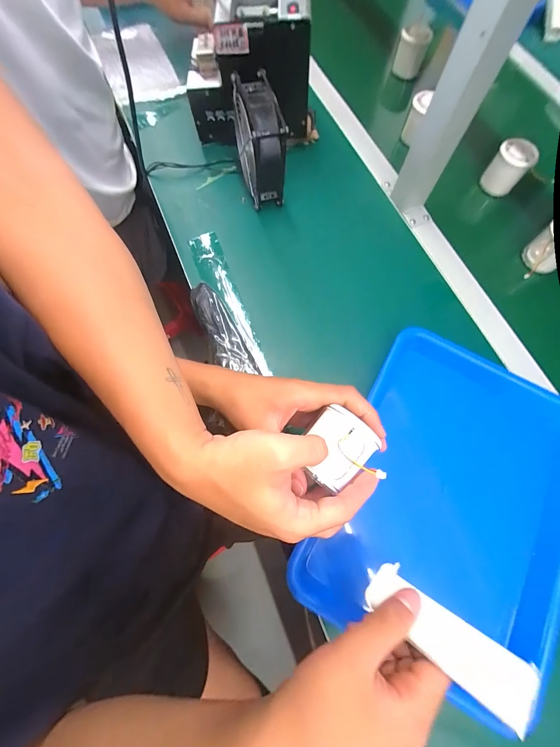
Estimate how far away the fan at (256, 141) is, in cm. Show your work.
Endpoints: (259, 71), (270, 201)
Real size: about 18.9 cm
Size in the image = sqrt((270 - 259)^2 + (201 - 71)^2) = 130 px
Focal length: about 300 px
Distance = focal length * real size / size in the image = 300 * 18.9 / 130 = 43.6 cm
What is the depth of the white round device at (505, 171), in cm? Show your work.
Endpoints: (527, 139), (491, 197)
Real size: about 11.1 cm
Size in the image = sqrt((527 - 491)^2 + (197 - 139)^2) = 68 px
Distance = focal length * real size / size in the image = 300 * 11.1 / 68 = 49.0 cm
